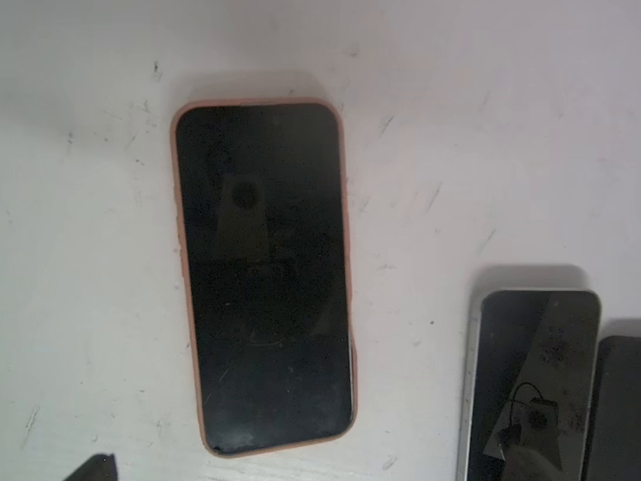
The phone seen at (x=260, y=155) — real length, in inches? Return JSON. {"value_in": 5.9}
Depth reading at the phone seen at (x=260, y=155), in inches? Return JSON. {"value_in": 6.9}
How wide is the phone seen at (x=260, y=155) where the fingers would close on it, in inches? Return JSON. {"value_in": 2.9}
